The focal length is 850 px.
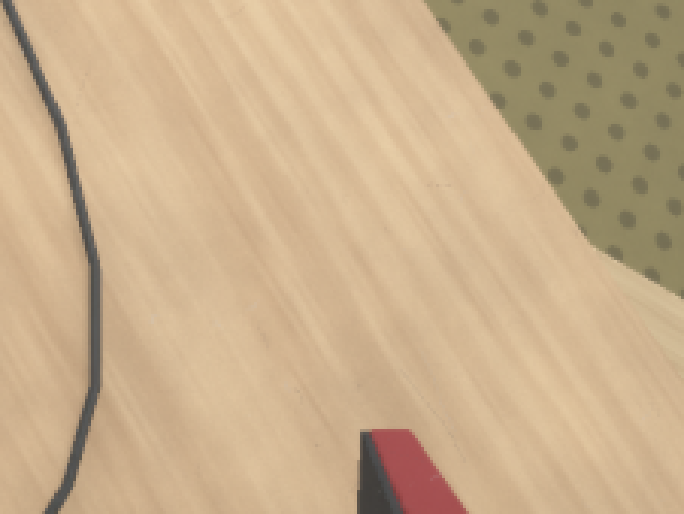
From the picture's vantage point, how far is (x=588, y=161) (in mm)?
1085

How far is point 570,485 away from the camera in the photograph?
0.265m

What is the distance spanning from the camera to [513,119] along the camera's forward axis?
1.062 meters

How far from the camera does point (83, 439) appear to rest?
21.5 cm
